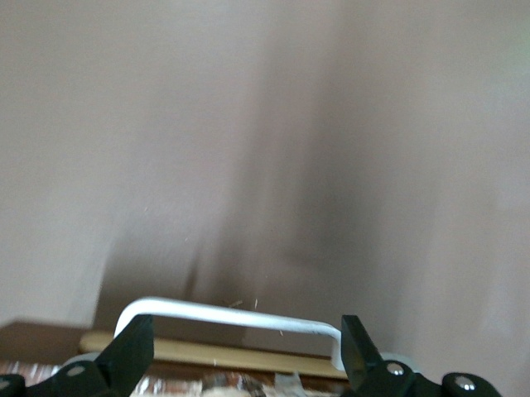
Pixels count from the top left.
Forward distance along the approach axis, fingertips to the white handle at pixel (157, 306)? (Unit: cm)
14.5 cm

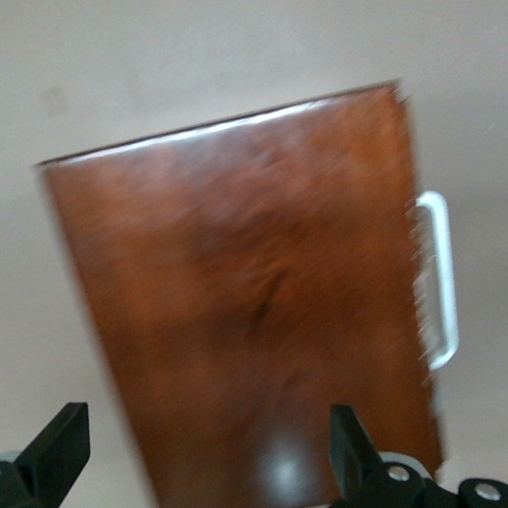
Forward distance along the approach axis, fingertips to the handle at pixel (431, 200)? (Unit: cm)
34.7 cm

